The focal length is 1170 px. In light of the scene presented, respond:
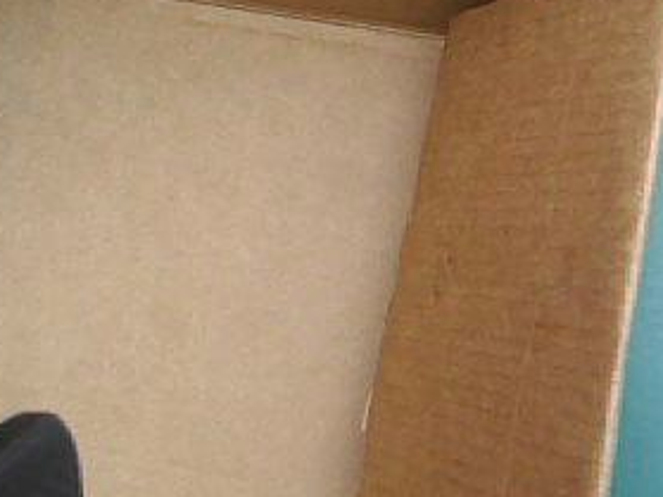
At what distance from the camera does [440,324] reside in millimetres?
297

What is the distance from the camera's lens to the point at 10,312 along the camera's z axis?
374 mm

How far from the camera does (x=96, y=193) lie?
37.5cm

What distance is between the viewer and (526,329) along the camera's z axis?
0.258 metres

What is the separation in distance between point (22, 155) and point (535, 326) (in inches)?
7.62

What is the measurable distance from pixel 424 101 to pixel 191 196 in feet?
0.252

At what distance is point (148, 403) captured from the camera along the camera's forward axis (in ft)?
1.183

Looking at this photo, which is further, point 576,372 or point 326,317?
point 326,317

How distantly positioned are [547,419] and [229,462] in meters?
0.135

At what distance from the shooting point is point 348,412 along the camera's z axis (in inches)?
13.71

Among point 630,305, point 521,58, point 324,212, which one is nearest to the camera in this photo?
point 630,305

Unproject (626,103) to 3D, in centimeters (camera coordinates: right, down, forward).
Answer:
(6.2, -3.1, 24.2)

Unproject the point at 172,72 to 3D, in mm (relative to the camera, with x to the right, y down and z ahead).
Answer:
(-49, -55, 376)

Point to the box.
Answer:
(523, 343)

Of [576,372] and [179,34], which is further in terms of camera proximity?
[179,34]

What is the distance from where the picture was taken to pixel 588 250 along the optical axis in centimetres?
24.2

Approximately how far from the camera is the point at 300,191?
36.2 centimetres
